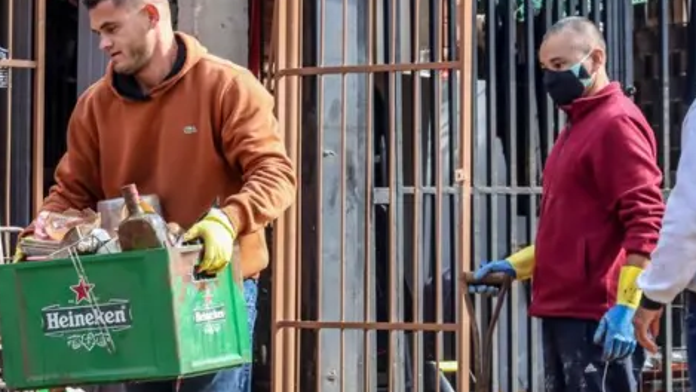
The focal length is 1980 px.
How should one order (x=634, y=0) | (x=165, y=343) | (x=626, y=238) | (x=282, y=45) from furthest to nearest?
1. (x=634, y=0)
2. (x=282, y=45)
3. (x=626, y=238)
4. (x=165, y=343)

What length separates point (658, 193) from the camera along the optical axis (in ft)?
21.3

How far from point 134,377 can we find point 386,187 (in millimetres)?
2890

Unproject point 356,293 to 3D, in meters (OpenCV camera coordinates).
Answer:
(0.04, 0.39, 7.92)

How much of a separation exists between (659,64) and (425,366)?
1.63 m

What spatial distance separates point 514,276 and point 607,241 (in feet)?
1.52

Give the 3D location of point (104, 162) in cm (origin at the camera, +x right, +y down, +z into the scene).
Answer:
(-75, -10, 607)

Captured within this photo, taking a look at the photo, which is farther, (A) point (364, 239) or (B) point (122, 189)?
(A) point (364, 239)

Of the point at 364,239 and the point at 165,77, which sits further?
the point at 364,239

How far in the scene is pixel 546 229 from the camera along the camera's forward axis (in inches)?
261

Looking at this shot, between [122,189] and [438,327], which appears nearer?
[122,189]

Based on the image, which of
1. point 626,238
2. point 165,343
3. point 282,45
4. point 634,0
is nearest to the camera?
point 165,343

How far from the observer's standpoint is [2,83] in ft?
25.9

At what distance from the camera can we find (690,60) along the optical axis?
8.57 m

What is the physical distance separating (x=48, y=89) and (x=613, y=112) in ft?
13.8

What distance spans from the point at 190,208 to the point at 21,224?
9.90 feet

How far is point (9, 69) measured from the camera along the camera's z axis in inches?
313

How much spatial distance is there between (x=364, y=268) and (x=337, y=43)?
0.90m

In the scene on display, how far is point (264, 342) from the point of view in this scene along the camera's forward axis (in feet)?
26.0

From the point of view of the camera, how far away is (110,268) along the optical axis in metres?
5.32

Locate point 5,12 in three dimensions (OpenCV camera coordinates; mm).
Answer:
(-1828, -980, 10497)

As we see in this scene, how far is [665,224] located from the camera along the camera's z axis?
5906 mm

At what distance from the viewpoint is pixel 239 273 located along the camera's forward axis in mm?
5811
